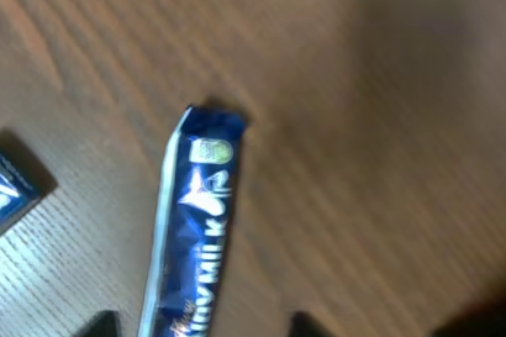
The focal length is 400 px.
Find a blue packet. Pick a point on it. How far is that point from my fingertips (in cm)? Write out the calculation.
Where the fingertips would meet: pixel (196, 332), depth ~ 9.5 cm
Blue packet: pixel (201, 153), depth ~ 18.5 cm
Ahead = object depth - fingertip depth = 18.5 - 9.5 = 9.0 cm
Right of the fingertips ~ 0.2 cm
Down from the fingertips ~ -5.1 cm
Distance = sqrt(ahead**2 + right**2 + down**2) = sqrt(9.0**2 + 0.2**2 + (-5.1)**2) = 10.3 cm
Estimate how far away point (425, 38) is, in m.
0.214
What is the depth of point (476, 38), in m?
0.215
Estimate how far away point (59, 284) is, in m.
0.210
